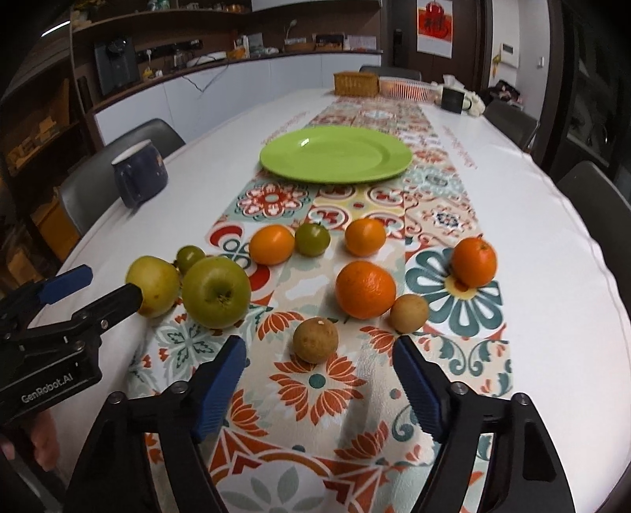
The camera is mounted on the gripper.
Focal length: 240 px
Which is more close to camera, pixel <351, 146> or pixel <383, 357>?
pixel <383, 357>
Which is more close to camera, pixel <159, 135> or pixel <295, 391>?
pixel <295, 391>
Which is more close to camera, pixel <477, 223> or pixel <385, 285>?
pixel <385, 285>
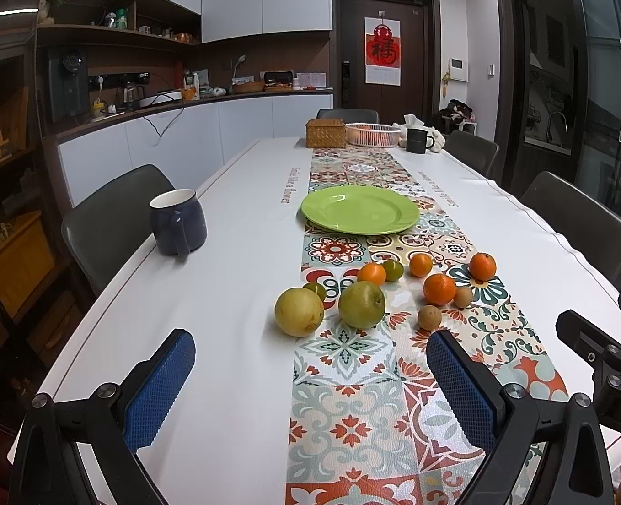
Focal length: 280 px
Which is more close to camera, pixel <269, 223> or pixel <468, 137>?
pixel <269, 223>
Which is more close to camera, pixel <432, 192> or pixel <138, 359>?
pixel <138, 359>
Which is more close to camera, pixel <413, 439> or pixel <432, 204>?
pixel <413, 439>
